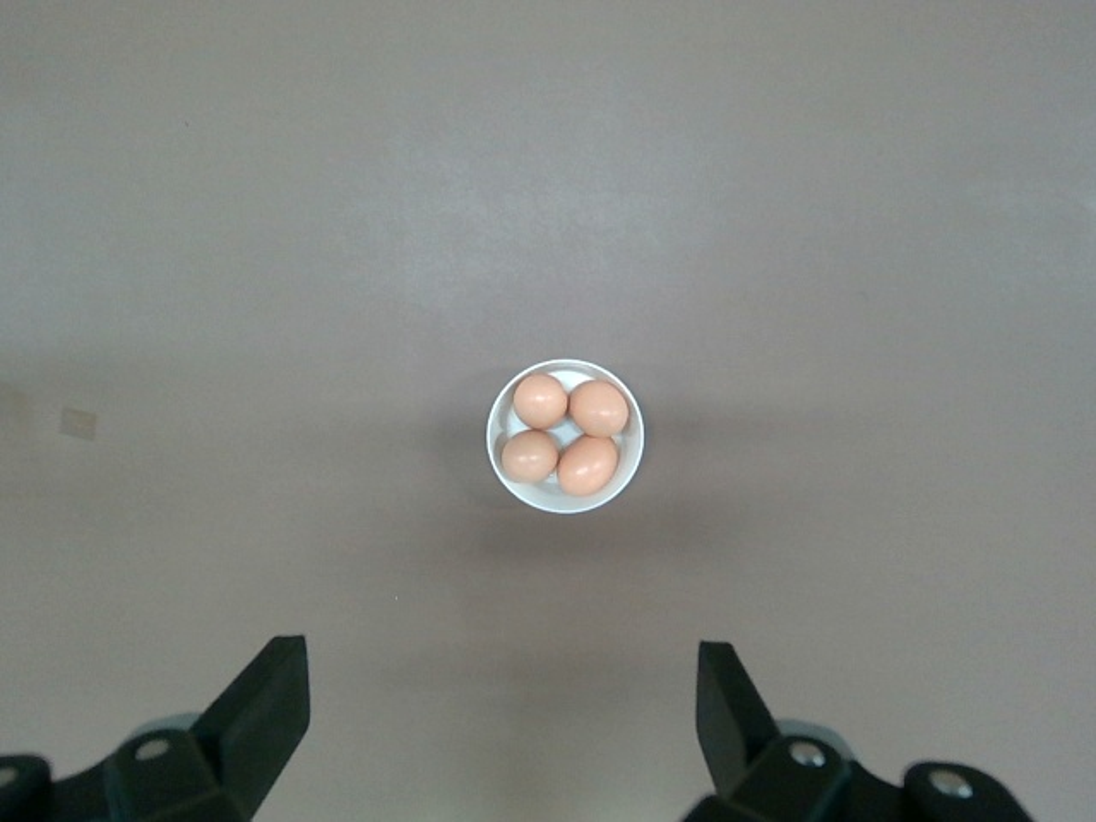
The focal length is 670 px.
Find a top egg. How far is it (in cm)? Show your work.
Location: (538, 398)
Opposite edges: (525, 378), (555, 424)
Span in pixels = √((555 − 525)² + (424 − 378)²) = 55 px
Actual span ≈ 4.1 cm
Depth = focal length × actual span / span in pixels = 670 × 4.1 / 55 = 49.9 cm
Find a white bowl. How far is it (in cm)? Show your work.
Location: (545, 495)
Opposite edges: (487, 436), (643, 436)
Span in pixels = 643 − 487 = 156 px
Actual span ≈ 12.1 cm
Depth = focal length × actual span / span in pixels = 670 × 12.1 / 156 = 52.0 cm
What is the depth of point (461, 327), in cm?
53.8
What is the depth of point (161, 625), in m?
0.580
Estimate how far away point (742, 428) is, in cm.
55.1
